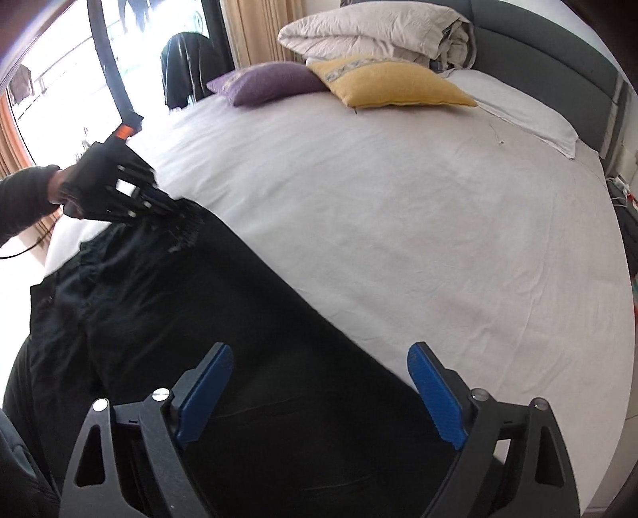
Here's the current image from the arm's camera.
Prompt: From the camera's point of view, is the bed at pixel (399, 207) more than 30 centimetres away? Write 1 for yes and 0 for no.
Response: 0

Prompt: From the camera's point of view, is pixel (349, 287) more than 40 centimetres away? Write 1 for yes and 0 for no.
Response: 0

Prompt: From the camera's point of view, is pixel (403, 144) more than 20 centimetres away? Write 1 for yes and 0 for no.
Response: 1

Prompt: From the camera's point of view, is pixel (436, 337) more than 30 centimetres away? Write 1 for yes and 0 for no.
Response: 0

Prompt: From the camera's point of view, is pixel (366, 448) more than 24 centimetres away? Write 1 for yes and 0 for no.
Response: 0

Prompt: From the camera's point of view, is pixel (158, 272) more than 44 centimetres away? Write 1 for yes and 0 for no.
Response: 0

